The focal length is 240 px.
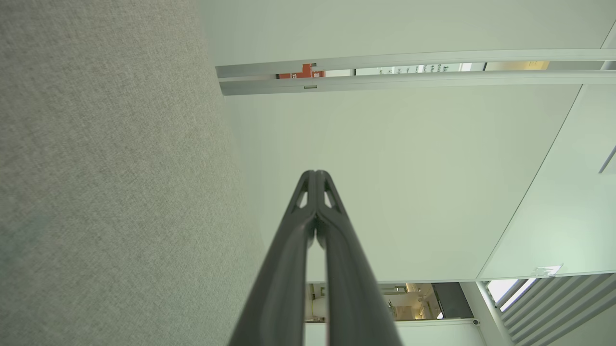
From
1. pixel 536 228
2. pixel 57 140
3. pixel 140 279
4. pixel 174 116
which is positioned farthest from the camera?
pixel 536 228

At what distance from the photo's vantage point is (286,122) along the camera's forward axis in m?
0.69

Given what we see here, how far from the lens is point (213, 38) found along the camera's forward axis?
570 millimetres

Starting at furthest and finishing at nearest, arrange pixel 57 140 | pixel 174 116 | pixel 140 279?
pixel 174 116, pixel 140 279, pixel 57 140

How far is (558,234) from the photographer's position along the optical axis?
1.03 m

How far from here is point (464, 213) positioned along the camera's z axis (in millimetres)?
933

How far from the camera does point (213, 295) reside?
0.29m

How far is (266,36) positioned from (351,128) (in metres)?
0.34

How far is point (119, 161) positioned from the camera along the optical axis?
165 millimetres

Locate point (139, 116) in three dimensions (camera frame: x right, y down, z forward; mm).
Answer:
(-134, -39, 183)

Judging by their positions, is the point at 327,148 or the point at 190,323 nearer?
the point at 190,323

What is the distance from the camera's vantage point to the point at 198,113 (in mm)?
270

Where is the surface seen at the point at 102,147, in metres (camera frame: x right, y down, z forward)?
(-0.137, -0.011, 0.152)

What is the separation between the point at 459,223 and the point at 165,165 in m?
1.10

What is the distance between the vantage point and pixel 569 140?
0.76 metres

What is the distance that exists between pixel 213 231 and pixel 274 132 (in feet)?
1.50

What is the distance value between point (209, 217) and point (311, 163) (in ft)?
1.67

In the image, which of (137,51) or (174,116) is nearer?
(137,51)

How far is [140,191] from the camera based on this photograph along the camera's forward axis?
182mm

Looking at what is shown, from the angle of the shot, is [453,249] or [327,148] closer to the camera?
[327,148]

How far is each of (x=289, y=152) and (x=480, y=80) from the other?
58.6 centimetres

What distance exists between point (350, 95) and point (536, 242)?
1.19 meters

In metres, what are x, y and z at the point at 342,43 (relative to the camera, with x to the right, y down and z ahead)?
(0.086, -0.298, 0.575)
